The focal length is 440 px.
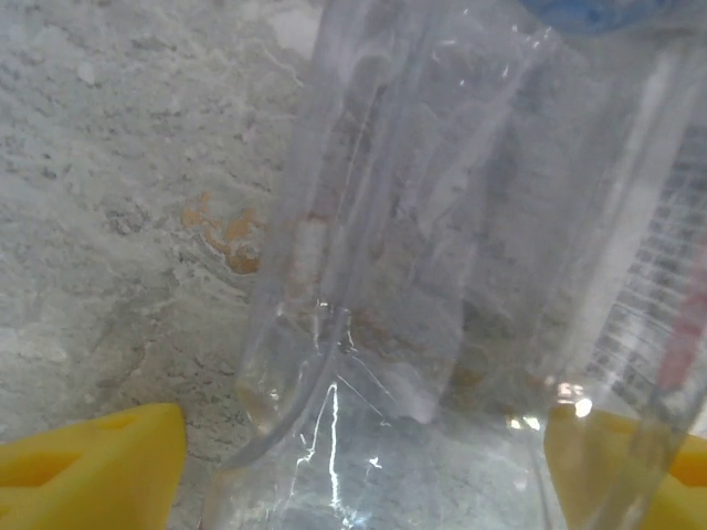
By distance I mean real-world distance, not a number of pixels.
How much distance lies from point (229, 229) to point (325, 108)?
0.029 metres

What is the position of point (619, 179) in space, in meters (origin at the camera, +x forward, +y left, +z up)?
(0.085, -0.052, 0.017)

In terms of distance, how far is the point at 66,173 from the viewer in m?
0.077

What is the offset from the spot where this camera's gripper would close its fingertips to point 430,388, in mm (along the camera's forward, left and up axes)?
(0, -14, 9)

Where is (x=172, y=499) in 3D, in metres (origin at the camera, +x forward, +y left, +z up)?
(0.089, 0.039, -0.049)

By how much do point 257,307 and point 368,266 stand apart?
0.023 m

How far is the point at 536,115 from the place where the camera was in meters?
0.081

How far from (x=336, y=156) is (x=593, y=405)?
0.079 m

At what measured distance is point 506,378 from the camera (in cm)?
9.4

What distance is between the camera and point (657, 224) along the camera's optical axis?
88 millimetres

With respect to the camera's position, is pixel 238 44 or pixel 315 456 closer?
pixel 238 44

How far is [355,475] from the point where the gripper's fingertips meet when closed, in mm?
13

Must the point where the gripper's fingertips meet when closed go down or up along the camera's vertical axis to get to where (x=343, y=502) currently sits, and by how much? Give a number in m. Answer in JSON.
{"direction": "down", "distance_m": 0.020}

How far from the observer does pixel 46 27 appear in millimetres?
72

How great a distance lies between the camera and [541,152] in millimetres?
83

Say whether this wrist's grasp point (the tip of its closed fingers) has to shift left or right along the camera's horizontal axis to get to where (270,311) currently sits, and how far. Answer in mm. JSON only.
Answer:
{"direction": "left", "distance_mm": 19}

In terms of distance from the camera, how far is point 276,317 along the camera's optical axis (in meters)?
0.087

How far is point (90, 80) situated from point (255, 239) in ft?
0.128

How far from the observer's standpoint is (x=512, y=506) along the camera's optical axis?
4.04 inches

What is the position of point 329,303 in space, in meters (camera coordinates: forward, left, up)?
(0.087, 0.006, -0.007)

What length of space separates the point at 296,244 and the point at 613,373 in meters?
0.075

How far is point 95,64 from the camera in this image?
2.88 inches

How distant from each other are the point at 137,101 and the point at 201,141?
0.041 ft
